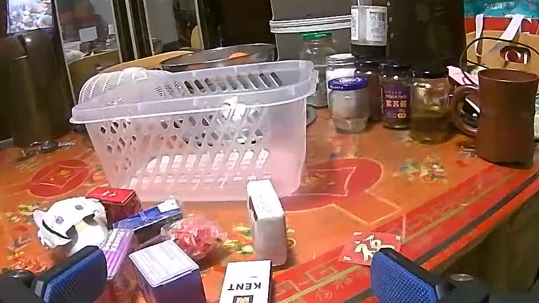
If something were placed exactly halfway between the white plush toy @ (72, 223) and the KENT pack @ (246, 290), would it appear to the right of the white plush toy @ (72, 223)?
yes

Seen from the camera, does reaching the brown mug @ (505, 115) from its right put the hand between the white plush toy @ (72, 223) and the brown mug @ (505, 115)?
no

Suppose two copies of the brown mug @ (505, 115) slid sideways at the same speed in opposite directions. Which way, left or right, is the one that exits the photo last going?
left

